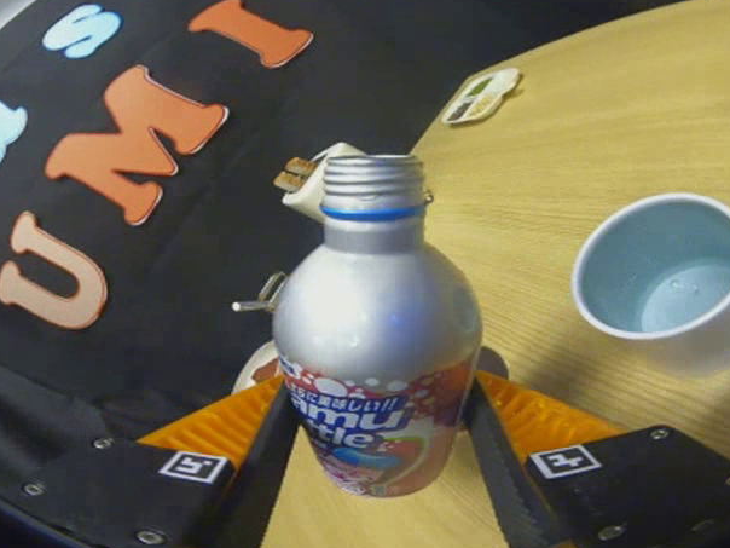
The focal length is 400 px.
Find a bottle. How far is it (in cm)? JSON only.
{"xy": [375, 328], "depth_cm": 9.3}
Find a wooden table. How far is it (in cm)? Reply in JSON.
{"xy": [671, 105], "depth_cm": 20.0}
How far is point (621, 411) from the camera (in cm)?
13.8
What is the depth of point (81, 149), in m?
0.578
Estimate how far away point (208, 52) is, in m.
0.599
